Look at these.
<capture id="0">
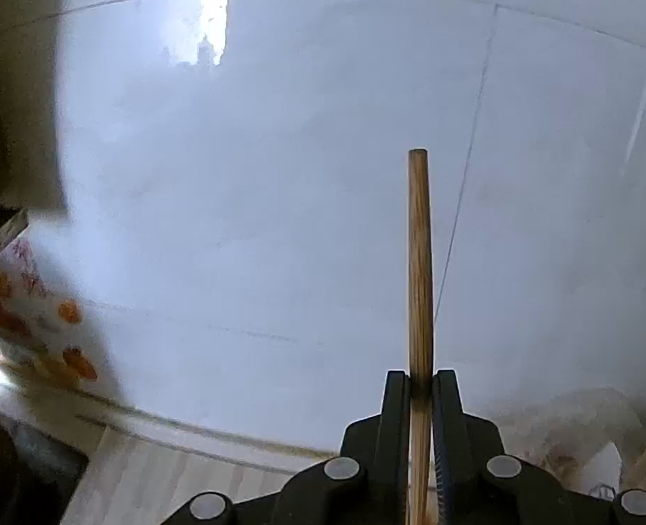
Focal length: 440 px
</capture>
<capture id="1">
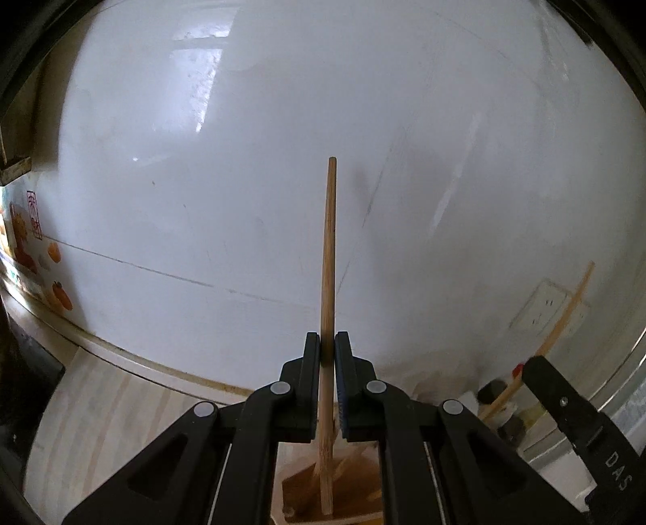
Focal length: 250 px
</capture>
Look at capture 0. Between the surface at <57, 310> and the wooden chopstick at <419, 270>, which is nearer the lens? wooden chopstick at <419, 270>
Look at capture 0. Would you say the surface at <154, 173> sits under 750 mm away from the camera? Yep
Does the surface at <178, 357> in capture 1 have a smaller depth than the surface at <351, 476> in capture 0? Nope
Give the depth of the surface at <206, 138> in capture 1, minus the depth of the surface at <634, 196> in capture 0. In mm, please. -104
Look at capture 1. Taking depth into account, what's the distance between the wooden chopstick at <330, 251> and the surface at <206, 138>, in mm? 128
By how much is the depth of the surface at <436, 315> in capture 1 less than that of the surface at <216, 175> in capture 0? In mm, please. 68
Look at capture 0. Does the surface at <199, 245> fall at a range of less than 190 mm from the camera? Nope
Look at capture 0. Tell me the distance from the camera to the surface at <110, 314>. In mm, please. 434
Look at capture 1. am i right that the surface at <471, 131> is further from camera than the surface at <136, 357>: Nope
